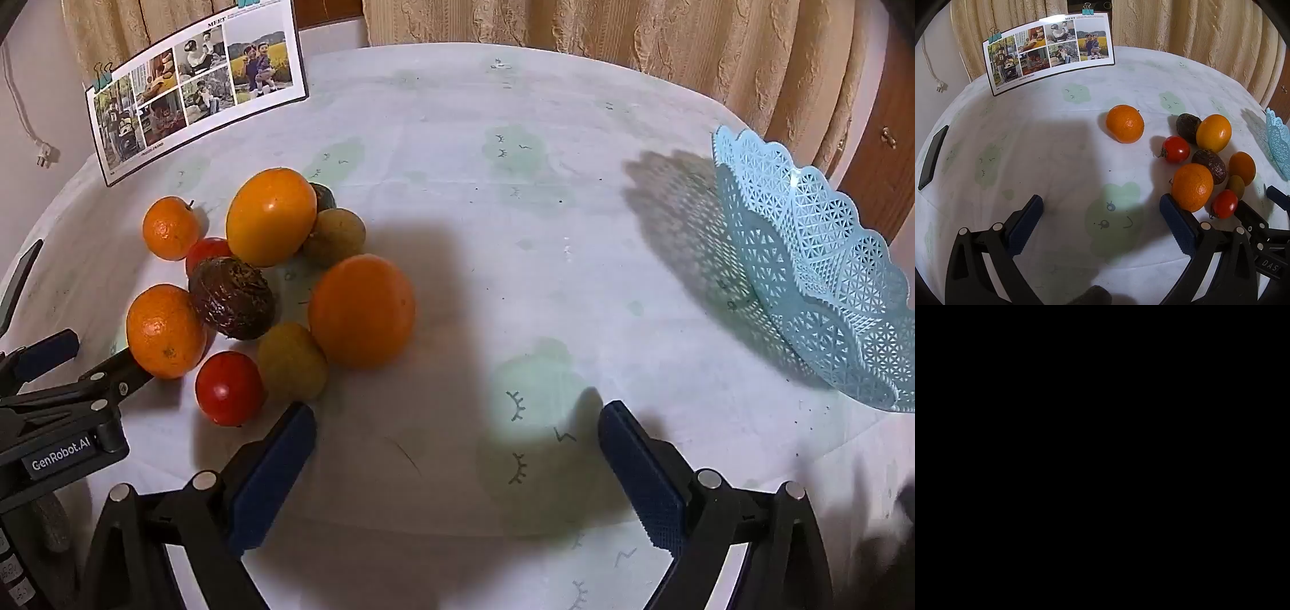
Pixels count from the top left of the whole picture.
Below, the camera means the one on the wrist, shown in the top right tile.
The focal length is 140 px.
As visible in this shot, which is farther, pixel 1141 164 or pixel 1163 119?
pixel 1163 119

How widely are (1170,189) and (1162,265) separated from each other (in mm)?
67

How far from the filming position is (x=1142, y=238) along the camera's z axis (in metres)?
0.093

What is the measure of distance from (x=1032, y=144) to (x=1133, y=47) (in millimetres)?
387

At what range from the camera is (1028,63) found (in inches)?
9.14

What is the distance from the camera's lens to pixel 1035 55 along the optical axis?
22.8 cm

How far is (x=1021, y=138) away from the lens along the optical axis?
15.7 cm

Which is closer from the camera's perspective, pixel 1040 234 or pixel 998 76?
pixel 1040 234

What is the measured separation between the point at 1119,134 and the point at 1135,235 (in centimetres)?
8.9

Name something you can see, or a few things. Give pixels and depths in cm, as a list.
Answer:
- photo collage card (1048, 51): 23.3 cm

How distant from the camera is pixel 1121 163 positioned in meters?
0.134

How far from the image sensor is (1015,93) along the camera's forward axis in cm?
23.4

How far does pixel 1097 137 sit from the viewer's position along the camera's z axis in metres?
0.154

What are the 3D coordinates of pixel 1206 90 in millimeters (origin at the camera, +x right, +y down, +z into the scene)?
(244, -149, 241)

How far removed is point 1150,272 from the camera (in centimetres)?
7.6

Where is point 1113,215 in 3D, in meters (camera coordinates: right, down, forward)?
(0.010, 0.047, 0.105)

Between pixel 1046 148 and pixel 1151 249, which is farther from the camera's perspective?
pixel 1046 148

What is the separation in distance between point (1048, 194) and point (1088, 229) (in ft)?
0.149
